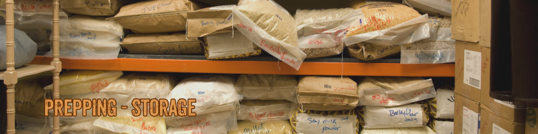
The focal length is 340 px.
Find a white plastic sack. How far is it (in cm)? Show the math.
Location: (89, 38)
Edges: (51, 39), (122, 37)
Apparent size = sqrt((122 - 51)**2 + (39 - 37)**2) = 71 px
Real size ~ 42.2 cm
Distance = focal length * real size / apparent size = 340 * 42.2 / 71 = 202.1 cm
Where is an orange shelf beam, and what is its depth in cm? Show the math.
Location: (251, 66)
Edges: (29, 63), (453, 70)
Apparent size = sqrt((453 - 29)**2 + (70 - 63)**2) = 424 px
Real size ~ 247.2 cm
Distance = focal length * real size / apparent size = 340 * 247.2 / 424 = 198.2 cm
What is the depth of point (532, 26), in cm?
117.0
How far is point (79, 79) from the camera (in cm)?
199.8
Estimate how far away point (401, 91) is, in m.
1.938
